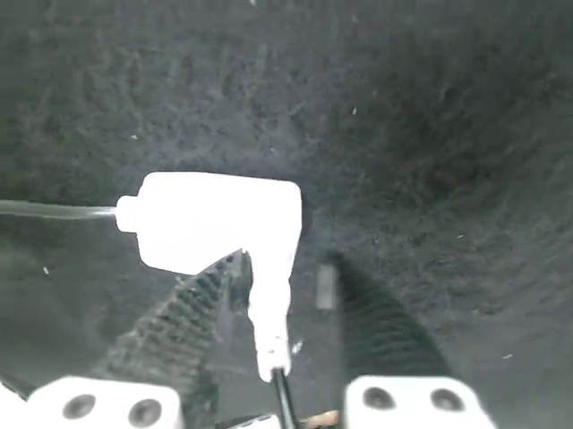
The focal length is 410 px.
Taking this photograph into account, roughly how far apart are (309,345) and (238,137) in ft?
0.38

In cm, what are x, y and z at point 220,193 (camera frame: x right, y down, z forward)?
(-1.9, -0.5, 12.4)

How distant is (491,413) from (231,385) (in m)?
0.15

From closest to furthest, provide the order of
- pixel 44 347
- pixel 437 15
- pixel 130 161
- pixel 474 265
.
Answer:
pixel 437 15 → pixel 130 161 → pixel 474 265 → pixel 44 347

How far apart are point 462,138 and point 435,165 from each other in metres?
0.01

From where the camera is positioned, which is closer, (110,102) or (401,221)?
(110,102)

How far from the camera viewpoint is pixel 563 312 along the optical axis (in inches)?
6.65

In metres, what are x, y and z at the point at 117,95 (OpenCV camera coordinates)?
(-0.044, -0.030, 0.109)

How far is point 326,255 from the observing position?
0.490 feet

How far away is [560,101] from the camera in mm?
108

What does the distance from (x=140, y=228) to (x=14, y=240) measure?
5.3 centimetres

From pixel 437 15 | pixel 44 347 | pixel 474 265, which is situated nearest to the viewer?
pixel 437 15

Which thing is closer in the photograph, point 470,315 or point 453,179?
point 453,179

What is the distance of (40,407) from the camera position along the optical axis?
7.2cm

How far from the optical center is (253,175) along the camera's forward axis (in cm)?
12.5

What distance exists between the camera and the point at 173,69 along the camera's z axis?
104 mm

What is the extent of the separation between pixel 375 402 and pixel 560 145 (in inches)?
3.63

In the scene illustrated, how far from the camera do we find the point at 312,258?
5.93 inches

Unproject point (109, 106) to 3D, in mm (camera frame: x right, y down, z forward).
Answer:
(-47, -28, 112)

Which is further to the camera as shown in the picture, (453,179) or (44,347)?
(44,347)

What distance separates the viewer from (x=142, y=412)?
75mm

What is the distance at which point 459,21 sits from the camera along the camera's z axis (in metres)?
0.10
